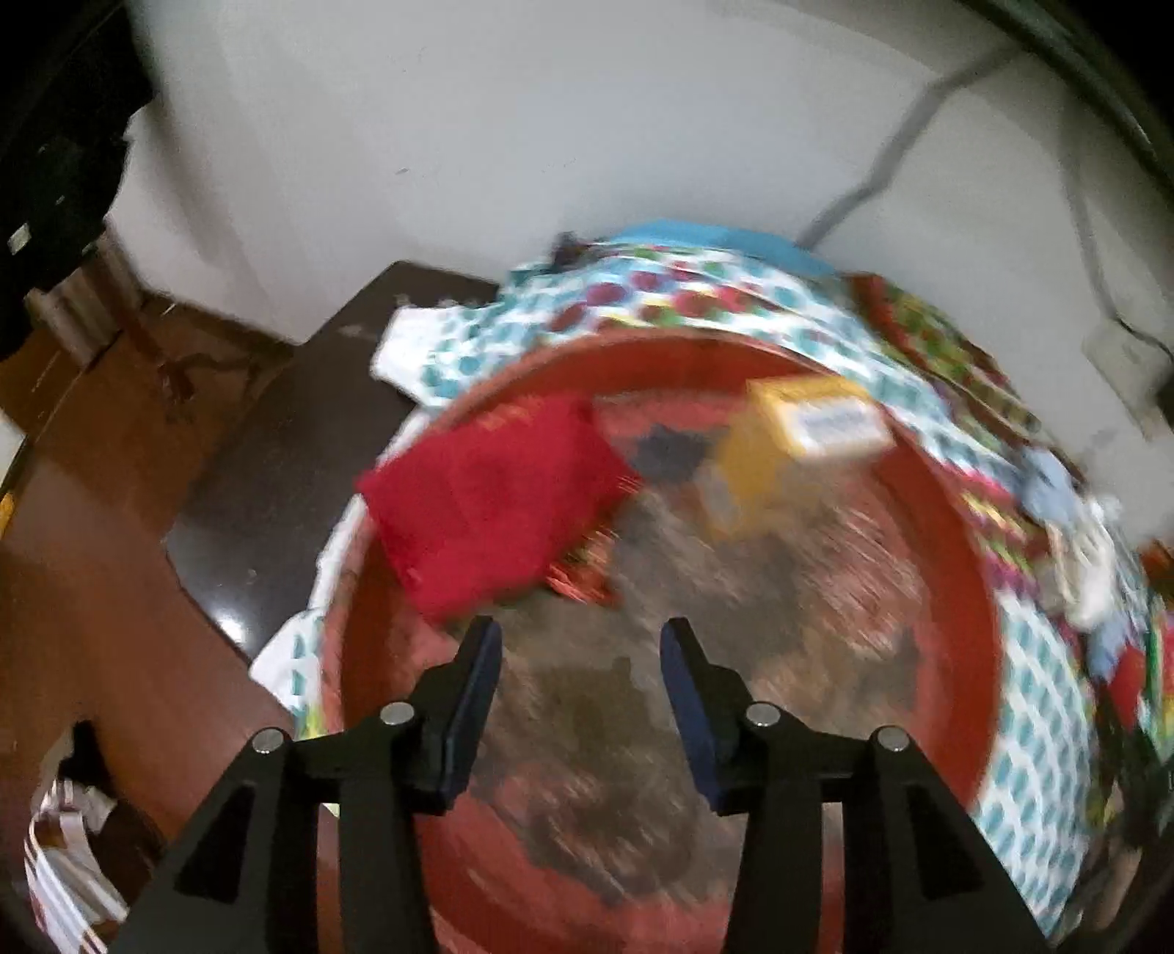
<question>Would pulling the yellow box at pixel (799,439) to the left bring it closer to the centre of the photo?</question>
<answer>Yes.</answer>
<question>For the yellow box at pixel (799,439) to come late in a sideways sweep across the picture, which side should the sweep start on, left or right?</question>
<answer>Left.</answer>
